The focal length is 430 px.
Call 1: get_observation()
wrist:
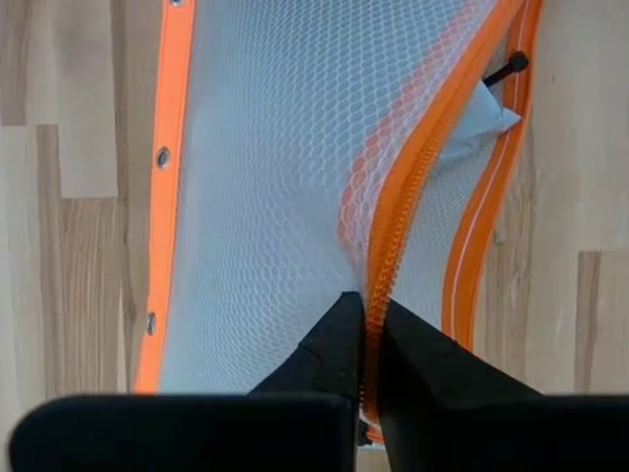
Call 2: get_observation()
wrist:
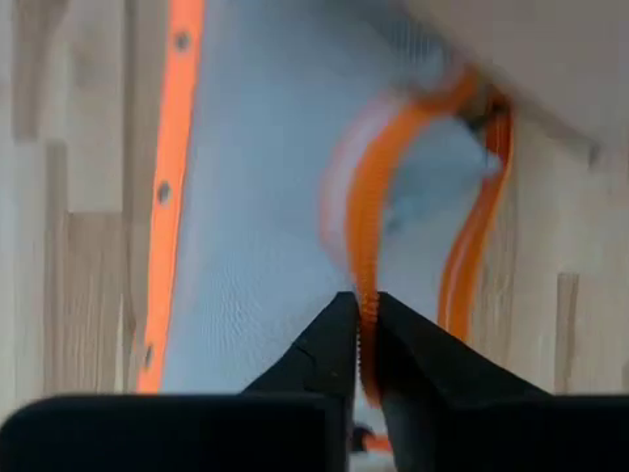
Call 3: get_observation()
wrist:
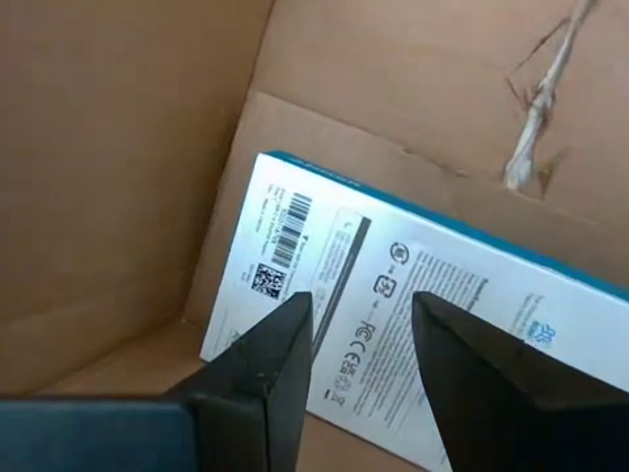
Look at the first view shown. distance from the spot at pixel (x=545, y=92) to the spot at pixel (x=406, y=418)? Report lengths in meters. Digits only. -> 0.259
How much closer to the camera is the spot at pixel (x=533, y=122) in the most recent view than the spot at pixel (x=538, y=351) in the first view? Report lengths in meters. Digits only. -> 0.133
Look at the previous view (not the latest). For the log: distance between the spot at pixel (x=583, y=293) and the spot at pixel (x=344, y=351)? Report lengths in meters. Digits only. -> 0.273
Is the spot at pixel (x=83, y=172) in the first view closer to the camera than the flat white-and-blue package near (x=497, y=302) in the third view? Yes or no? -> No.
